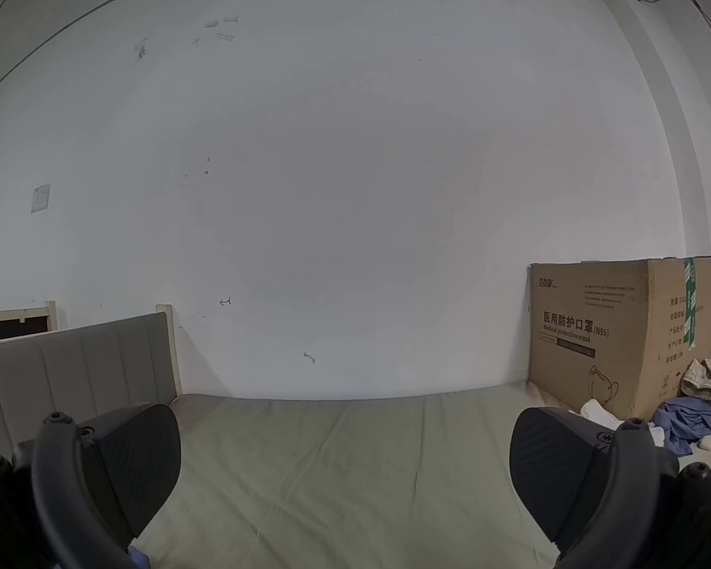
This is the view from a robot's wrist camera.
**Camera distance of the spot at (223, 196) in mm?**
1110

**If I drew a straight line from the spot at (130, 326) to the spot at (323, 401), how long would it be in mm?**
759

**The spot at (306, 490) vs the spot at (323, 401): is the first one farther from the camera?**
No

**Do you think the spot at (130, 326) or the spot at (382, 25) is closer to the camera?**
spot at (130, 326)

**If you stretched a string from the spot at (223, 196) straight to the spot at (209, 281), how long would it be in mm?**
354

